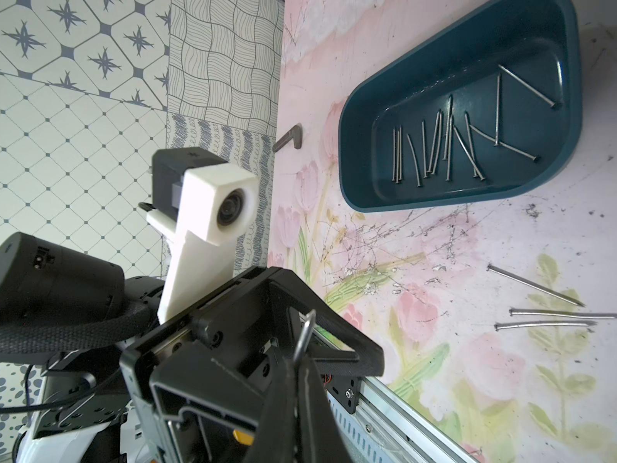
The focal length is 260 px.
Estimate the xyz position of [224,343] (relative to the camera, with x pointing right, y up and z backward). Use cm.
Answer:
(-4.7, -5.8, -14.2)

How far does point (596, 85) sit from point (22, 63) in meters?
0.772

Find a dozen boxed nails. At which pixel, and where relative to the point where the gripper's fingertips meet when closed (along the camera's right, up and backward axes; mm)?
(447, 148), offset (174, 143, -229)

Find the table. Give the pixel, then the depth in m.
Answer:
[488,232], 0.299 m

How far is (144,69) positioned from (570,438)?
80.1cm

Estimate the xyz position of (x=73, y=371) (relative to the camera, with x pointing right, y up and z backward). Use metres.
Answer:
(-0.166, -0.092, -0.174)

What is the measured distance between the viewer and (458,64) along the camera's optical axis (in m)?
0.303

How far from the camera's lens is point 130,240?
0.549 m

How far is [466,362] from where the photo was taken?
0.319 meters

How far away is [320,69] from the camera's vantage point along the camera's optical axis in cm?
51.9

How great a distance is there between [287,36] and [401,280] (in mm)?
584

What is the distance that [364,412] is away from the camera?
1.439 ft

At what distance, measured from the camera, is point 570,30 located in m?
0.195

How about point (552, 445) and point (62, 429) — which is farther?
point (552, 445)

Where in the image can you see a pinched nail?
(307, 325)

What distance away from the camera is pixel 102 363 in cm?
18.9

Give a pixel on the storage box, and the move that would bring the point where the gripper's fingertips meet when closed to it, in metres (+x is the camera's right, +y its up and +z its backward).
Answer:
(349, 161), offset (0.066, 0.148, -0.297)

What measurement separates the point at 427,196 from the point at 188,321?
315 millimetres

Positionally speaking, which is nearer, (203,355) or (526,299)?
(203,355)

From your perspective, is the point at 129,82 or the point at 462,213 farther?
the point at 129,82

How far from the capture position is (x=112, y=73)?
1.581 ft
